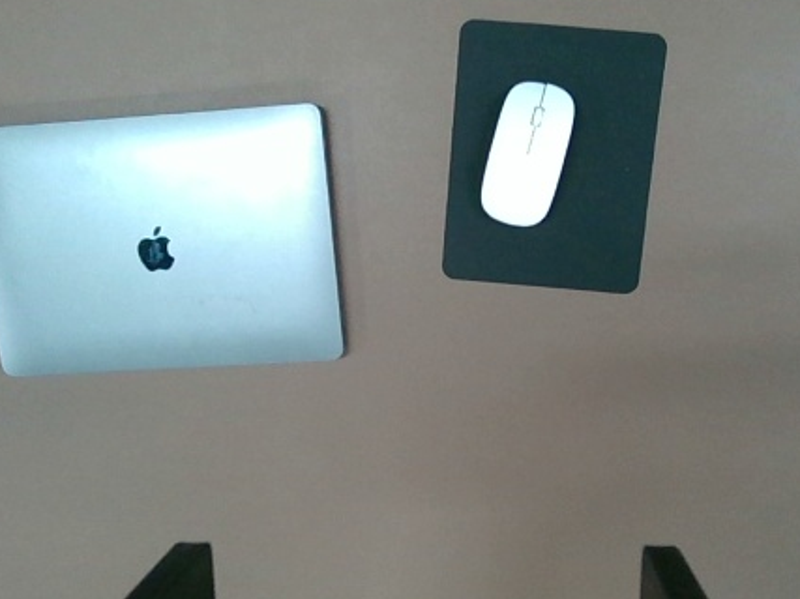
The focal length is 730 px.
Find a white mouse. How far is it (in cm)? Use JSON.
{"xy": [531, 141], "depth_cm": 56.7}
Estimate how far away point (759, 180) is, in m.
0.591
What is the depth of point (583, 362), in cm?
62.2
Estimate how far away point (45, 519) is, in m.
0.664
